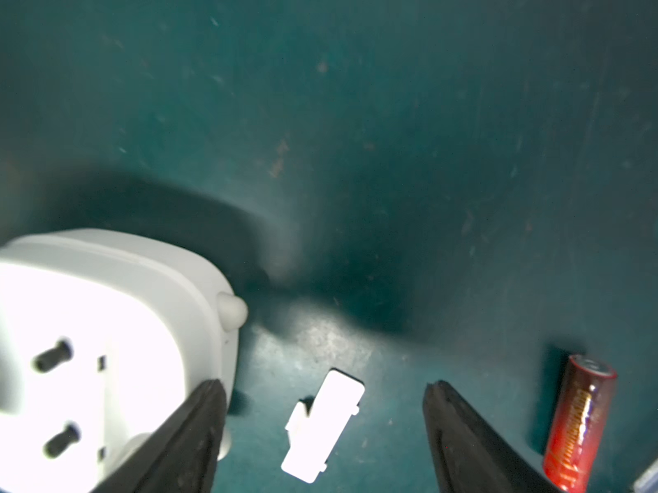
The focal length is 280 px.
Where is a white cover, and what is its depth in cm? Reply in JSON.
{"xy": [323, 426], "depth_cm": 13.1}
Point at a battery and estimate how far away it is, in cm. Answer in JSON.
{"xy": [579, 422], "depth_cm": 10.7}
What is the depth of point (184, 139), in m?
0.114
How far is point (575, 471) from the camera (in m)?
0.110
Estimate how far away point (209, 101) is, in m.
0.111
